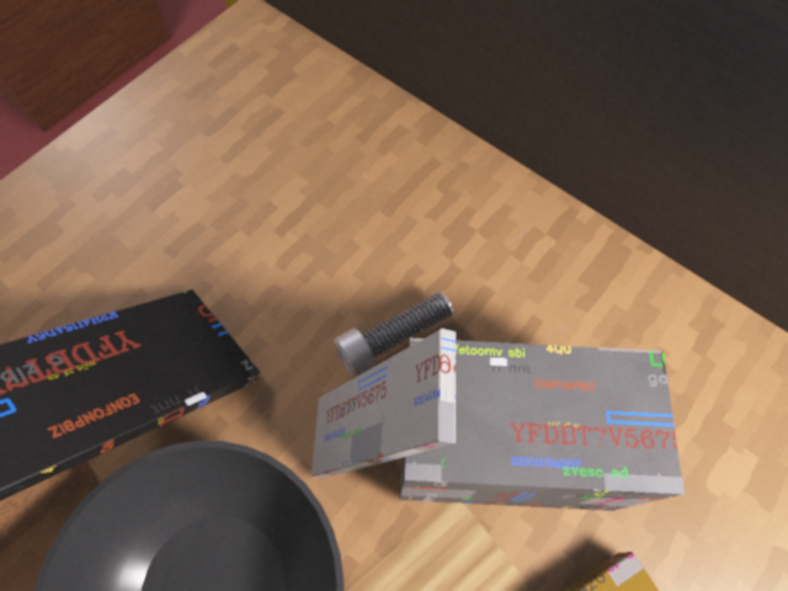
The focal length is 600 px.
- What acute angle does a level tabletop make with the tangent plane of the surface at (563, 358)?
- 0 deg
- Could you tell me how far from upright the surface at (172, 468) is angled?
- 25 deg
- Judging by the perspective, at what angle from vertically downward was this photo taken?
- 24 deg
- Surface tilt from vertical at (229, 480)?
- 37 deg
